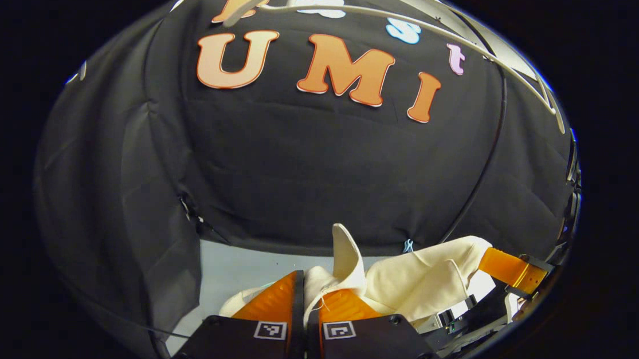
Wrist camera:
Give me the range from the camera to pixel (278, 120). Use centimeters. About 69.7 cm.
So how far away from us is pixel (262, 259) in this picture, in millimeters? About 1102 mm.
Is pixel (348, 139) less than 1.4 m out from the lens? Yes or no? Yes.
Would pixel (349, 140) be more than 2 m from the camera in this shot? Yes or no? No.
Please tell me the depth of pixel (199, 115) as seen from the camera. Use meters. About 0.645 m.
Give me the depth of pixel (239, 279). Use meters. About 0.908 m.
